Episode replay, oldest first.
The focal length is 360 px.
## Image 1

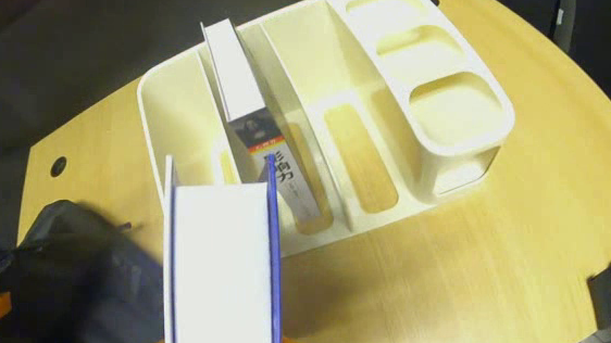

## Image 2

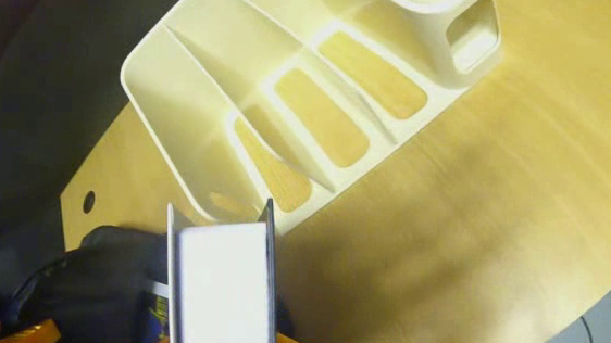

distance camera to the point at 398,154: 35 cm
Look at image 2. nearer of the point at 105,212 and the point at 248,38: The point at 248,38
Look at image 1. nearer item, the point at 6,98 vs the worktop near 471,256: The worktop near 471,256
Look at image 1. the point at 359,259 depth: 40 cm
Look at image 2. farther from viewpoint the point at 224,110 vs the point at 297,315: The point at 224,110
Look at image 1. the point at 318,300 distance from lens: 39 cm
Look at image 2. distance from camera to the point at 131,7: 50 cm
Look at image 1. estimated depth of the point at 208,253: 11 cm
